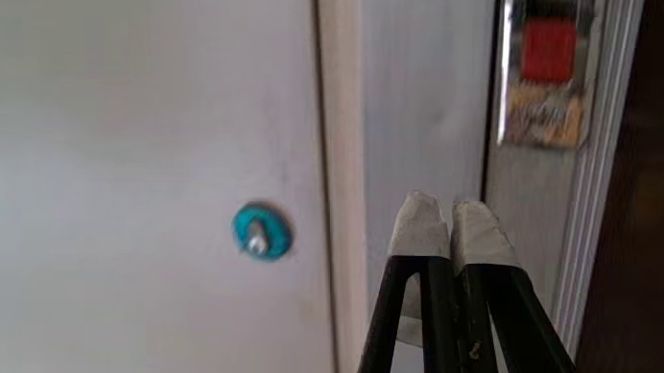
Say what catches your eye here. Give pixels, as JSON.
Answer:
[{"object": "red latch", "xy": [549, 52]}]

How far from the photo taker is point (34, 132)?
0.579 metres

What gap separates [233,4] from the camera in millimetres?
443

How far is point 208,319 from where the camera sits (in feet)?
1.925

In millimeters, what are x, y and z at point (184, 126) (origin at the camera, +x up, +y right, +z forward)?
(46, -114, 506)

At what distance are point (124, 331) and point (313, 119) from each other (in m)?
0.339

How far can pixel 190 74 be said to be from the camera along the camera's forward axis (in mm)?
482

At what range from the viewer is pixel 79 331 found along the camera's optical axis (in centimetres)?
67.5

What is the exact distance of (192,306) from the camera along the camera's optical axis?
0.588m

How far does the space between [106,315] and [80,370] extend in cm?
10.6

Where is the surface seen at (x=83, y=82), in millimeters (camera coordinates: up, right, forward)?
(82, -198, 530)

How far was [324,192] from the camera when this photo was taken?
475 mm

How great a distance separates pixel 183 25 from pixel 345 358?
293 millimetres

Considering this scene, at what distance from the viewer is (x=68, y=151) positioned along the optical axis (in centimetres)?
57.1

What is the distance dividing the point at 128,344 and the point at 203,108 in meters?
0.297
